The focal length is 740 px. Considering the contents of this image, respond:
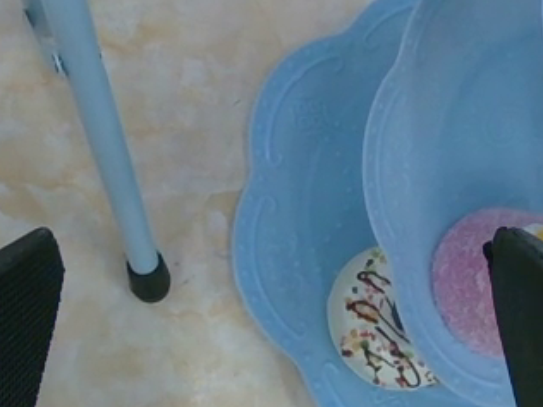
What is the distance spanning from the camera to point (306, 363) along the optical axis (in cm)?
35.6

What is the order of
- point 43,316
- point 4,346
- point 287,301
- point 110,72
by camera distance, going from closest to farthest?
point 4,346
point 43,316
point 287,301
point 110,72

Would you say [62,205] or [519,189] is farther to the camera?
[62,205]

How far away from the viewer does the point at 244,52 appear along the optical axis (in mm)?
404

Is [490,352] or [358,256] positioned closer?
[490,352]

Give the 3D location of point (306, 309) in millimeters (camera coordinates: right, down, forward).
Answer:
(17, 51, 365)

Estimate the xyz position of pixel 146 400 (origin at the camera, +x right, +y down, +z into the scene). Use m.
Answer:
(-0.058, 0.092, 0.355)

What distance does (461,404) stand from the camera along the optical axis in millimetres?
367

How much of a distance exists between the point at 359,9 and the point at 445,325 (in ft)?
0.709

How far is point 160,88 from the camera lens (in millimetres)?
392

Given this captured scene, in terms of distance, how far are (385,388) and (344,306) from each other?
4.8 cm

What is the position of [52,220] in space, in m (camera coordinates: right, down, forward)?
(-0.108, 0.008, 0.369)

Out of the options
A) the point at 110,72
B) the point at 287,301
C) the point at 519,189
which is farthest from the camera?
the point at 110,72

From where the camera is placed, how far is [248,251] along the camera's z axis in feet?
1.189

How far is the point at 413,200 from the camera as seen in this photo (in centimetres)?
27.6

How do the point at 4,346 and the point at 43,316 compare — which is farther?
the point at 43,316

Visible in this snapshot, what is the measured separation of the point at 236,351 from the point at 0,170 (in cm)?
14.7

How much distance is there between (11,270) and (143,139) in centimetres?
26.7

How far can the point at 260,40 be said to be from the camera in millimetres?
407

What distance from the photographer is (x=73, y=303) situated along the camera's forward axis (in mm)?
361

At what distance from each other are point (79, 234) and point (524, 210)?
0.688 feet

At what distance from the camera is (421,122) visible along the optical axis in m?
0.278

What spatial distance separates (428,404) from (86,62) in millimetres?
234
